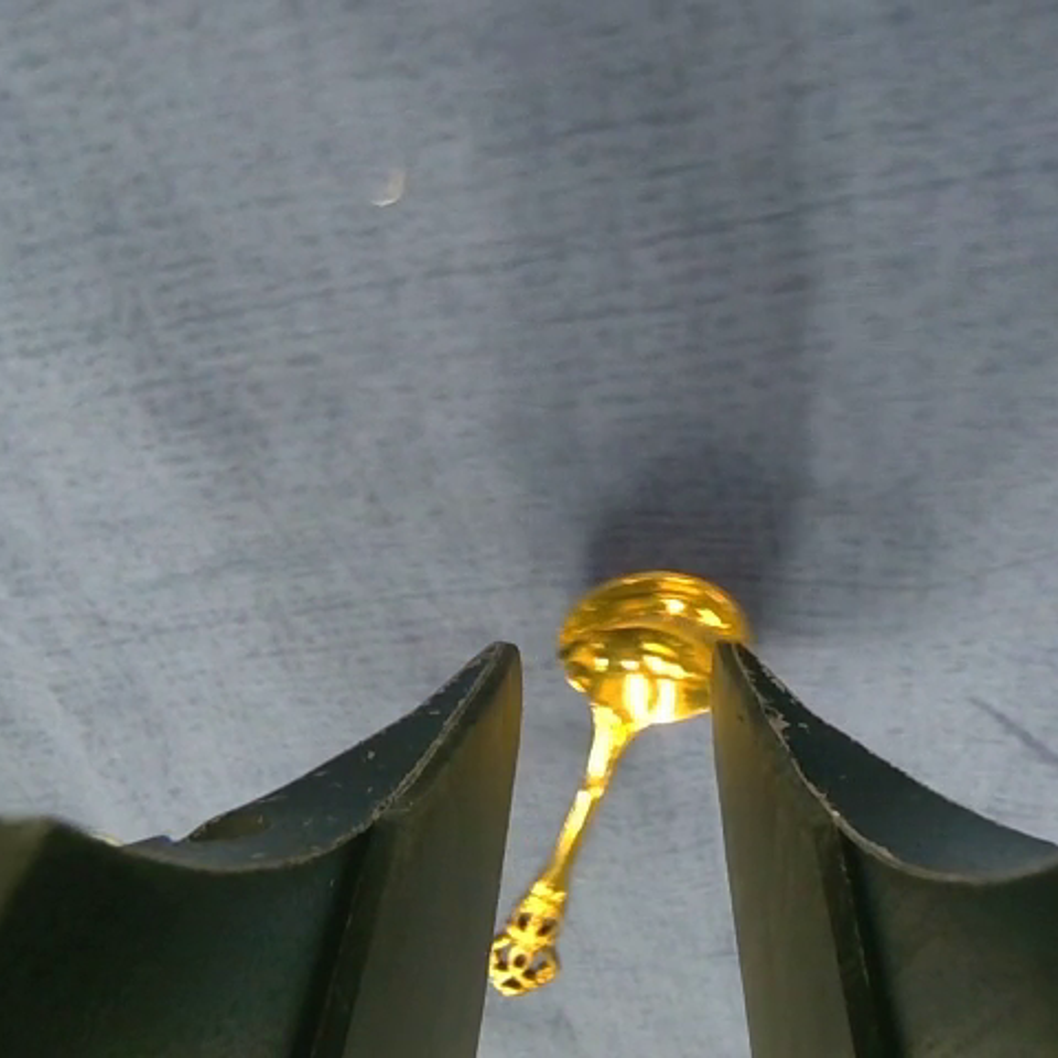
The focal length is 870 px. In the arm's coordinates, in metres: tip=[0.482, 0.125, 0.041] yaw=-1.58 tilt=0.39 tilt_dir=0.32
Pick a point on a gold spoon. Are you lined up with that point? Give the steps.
Gold spoon: pixel (638, 640)
Going straight down, the gripper lands at: (612, 653)
Error right in the image ≈ 0.004 m
Error up in the image ≈ 0.004 m
Image right, in the arm's axes = (cos(yaw), sin(yaw)) = (cos(-1.58), sin(-1.58)) = (-0.009, -1.000)
Image up, in the arm's axes = (-sin(yaw), cos(yaw)) = (1.000, -0.009)
Move = error right × image right + error up × image up = 0.004 × (-0.009, -1.000) + 0.004 × (1.000, -0.009) = (0.004, -0.004) m
Goal = tip + move = (0.482, 0.125) + (0.004, -0.004) = (0.486, 0.121) m
Distance to move = √(0.004² + (-0.004)²) = 0.006 m
Lined up (within 0.02 m)? 0.006 < 0.02, so yes
